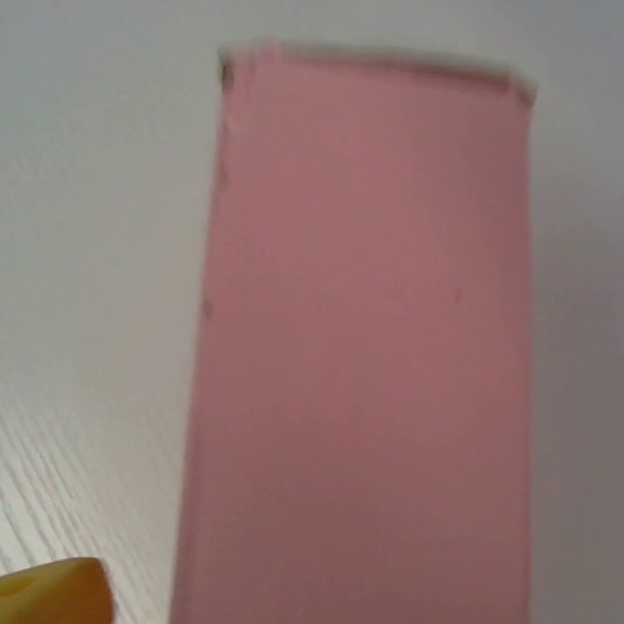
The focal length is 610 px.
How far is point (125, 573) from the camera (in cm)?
15.3
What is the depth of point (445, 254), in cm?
8.4
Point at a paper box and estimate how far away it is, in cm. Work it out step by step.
Position in the image: (369, 369)
Edges: (193, 383), (527, 386)
Apparent size = sqrt((527 - 193)^2 + (386 - 383)^2) = 334 px
Actual size: about 4.4 cm
Distance = focal length * actual size / apparent size = 610 * 4.4 / 334 = 8.0 cm
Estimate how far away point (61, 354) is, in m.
0.163
